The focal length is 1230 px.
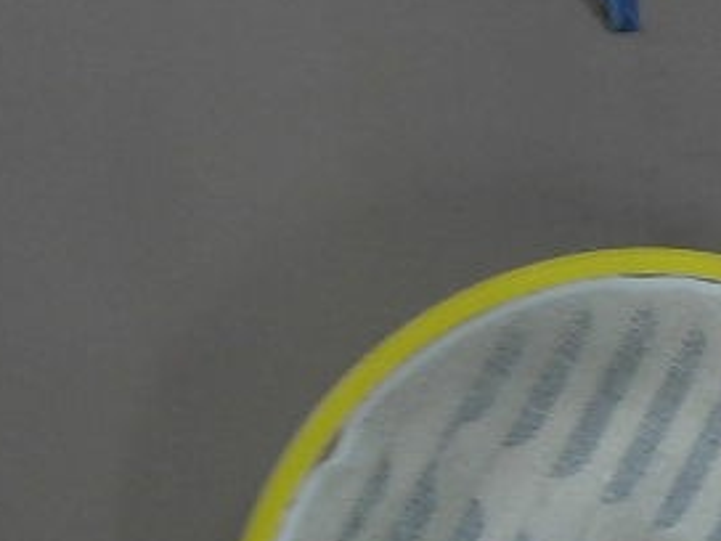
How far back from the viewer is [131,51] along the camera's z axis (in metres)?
0.404

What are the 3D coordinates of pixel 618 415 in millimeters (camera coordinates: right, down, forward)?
(74, 41, 348)

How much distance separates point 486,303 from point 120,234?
133mm

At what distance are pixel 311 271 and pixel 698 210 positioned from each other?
0.123m

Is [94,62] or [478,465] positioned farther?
[94,62]

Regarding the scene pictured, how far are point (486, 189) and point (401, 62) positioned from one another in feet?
0.163

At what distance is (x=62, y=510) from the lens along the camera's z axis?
388 millimetres

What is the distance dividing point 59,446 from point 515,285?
156mm

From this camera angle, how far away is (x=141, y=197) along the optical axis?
1.304 feet

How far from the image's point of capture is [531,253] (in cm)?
38.1

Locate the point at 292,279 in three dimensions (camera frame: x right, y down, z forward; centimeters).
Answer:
(-2.1, 0.3, 38.9)

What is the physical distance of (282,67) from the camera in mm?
397

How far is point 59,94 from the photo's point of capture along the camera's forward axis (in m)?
0.405

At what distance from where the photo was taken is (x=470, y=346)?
1.138 ft

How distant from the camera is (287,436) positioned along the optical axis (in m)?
0.383

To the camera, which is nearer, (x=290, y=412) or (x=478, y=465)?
(x=478, y=465)

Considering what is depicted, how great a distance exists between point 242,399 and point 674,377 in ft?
0.431

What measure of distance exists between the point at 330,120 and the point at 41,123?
9.2cm

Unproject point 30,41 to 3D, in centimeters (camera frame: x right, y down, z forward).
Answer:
(-10.5, -7.4, 40.8)

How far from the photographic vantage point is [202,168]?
396mm

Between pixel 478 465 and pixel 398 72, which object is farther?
pixel 398 72
